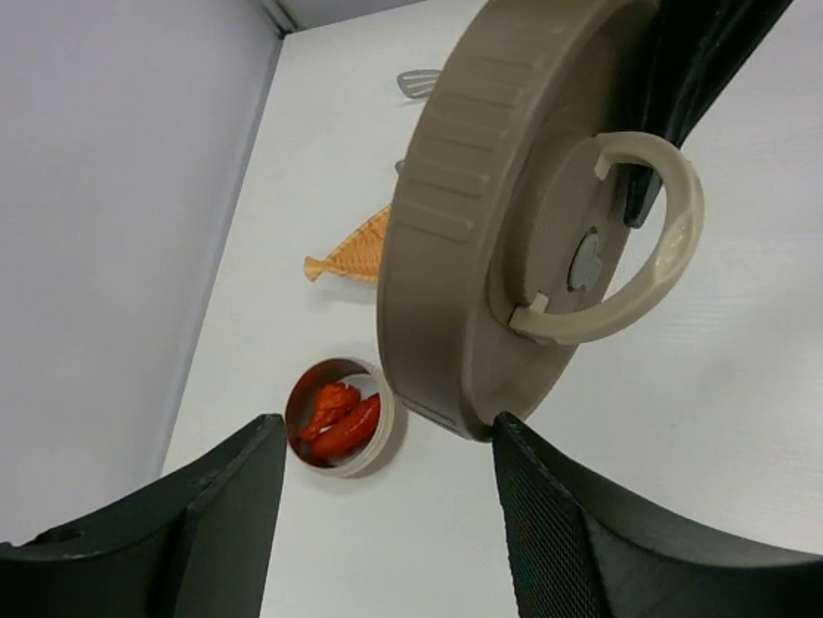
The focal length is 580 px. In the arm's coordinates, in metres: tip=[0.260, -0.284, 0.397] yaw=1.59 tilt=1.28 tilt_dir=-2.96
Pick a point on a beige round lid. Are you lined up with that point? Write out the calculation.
Beige round lid: at (535, 80)
Where the gripper would land if lowered straight down: (618, 527)
Error right in the picture ≈ 0.058 m (as if seen from straight overhead; perspective puts the point's pixel left of the landing spot)
Error up in the picture ≈ 0.044 m
Picture right, in the arm's axes = (cos(yaw), sin(yaw)) = (cos(1.59), sin(1.59)) = (-0.019, 1.000)
Picture up, in the arm's axes = (-sin(yaw), cos(yaw)) = (-1.000, -0.019)
Move = error right · picture right + error up · picture up = 0.058 · (-0.019, 1.000) + 0.044 · (-1.000, -0.019) = (-0.045, 0.057) m
New position = tip + move = (0.260, -0.284) + (-0.045, 0.057) = (0.215, -0.227) m
Distance to move = √((-0.045)² + 0.057²) = 0.073 m
Lined up (within 0.02 m)? 0.073 ≥ 0.02, so no
